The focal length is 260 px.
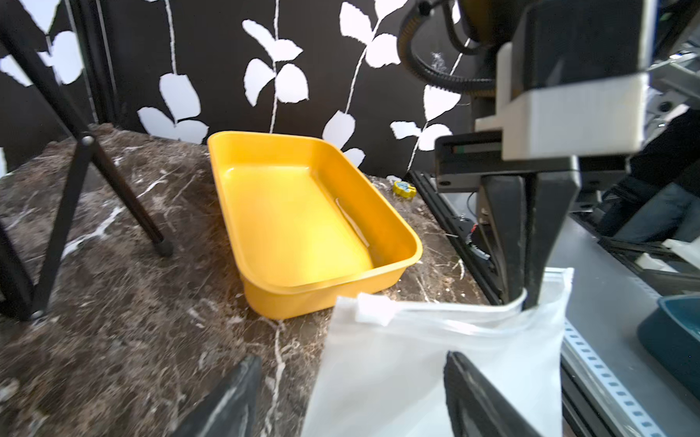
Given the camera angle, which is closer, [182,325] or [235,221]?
[182,325]

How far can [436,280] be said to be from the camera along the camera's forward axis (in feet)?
1.433

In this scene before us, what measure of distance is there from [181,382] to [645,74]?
0.339 meters

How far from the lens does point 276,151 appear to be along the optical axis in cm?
53.7

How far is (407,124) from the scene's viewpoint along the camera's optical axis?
0.691 meters

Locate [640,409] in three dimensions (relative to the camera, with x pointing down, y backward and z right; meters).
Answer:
(0.236, -0.348, 0.384)

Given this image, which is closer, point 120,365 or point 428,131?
point 120,365

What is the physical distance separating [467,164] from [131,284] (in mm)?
353

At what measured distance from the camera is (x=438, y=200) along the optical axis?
2.162 ft

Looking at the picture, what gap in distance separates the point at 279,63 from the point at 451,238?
51.3 cm

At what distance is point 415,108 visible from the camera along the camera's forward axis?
2.196ft

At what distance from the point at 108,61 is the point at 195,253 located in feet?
1.540

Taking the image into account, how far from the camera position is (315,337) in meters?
0.302

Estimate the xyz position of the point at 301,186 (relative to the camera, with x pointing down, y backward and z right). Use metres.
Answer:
(-0.063, -0.537, -0.100)

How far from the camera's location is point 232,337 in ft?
0.908

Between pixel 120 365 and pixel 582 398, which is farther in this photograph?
pixel 582 398

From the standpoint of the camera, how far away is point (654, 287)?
628 millimetres
